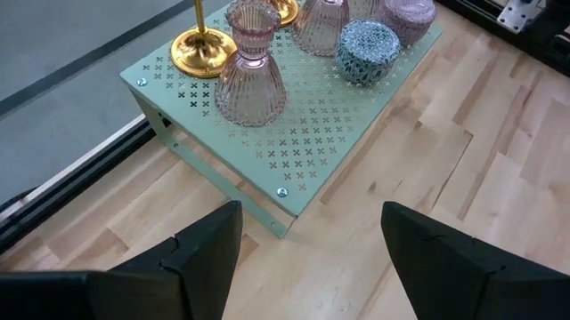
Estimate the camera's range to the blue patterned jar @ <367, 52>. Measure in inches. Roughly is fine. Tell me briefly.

The camera is 11 in from the blue patterned jar @ <367, 52>.

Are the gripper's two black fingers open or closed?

Open

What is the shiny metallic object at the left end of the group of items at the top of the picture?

It is a gold stand with a round base and a thin upright stem.

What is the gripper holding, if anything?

Nothing

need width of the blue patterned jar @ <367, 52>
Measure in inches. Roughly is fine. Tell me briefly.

The blue patterned jar @ <367, 52>: about 2 in.

